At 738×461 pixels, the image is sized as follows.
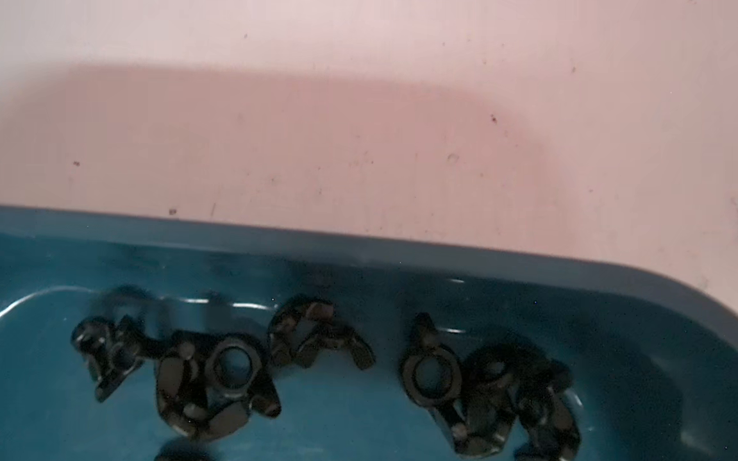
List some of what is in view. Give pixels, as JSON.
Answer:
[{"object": "dark teal storage box", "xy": [318, 240]}]

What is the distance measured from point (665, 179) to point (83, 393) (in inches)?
8.67

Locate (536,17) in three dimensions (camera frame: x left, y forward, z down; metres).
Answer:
(-0.060, 0.173, -0.072)

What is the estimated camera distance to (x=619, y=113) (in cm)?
17.0

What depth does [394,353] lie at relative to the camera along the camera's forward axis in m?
0.151

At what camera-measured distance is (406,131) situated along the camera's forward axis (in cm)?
16.4

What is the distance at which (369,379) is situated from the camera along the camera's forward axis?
5.90 inches

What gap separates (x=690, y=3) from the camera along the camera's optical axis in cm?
17.8

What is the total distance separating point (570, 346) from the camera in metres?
0.152

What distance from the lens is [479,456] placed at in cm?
14.5

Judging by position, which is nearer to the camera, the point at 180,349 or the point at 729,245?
the point at 180,349

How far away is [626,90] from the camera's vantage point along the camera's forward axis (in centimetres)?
17.2

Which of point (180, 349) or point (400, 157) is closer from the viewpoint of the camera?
point (180, 349)

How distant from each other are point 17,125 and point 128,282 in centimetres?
7.5

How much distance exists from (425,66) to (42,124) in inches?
5.79

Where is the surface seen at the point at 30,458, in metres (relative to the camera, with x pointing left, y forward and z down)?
(0.123, 0.136, 0.077)

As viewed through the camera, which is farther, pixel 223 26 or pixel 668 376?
pixel 223 26

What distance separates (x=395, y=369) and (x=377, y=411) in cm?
1.5
